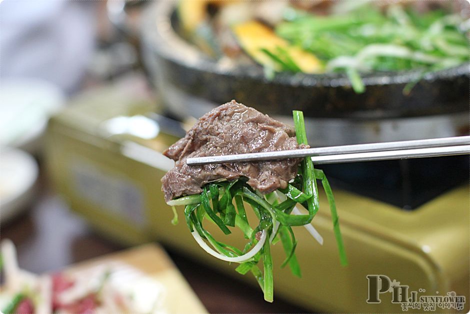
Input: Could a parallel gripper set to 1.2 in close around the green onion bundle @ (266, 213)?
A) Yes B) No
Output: B
